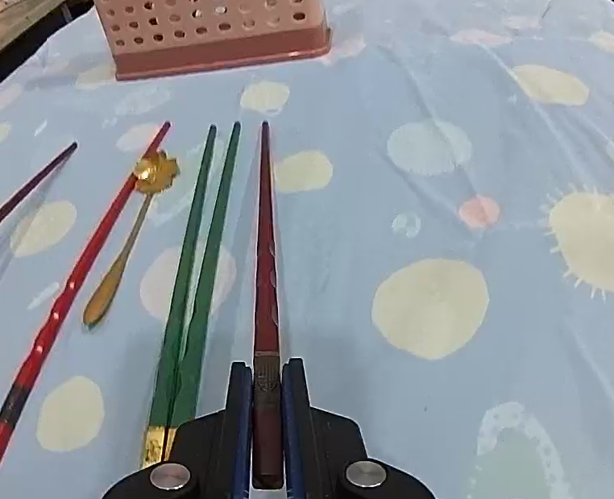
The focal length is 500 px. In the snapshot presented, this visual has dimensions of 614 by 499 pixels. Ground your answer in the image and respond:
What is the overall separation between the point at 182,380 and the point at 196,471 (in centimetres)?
11.3

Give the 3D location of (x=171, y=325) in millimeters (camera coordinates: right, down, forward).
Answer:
(-57, 32, 204)

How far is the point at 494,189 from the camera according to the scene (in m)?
0.232

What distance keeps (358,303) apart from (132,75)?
30.5 cm

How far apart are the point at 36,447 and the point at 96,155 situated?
20.8 centimetres

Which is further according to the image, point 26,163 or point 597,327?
point 26,163

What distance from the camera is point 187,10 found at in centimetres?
34.5

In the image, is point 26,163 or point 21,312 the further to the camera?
point 26,163

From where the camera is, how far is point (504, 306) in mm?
187

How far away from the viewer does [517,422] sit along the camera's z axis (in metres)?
0.155

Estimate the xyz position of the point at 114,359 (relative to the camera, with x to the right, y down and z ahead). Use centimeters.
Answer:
(-8.1, 4.7, 19.7)

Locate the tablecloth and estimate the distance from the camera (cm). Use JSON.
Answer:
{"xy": [549, 101], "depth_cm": 27.8}

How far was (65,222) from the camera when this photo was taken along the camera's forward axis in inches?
10.58

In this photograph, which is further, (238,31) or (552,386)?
(238,31)

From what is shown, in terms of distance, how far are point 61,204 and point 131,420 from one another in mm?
167

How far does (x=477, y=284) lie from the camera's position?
197 mm

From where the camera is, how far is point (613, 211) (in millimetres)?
210

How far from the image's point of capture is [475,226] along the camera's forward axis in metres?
0.218
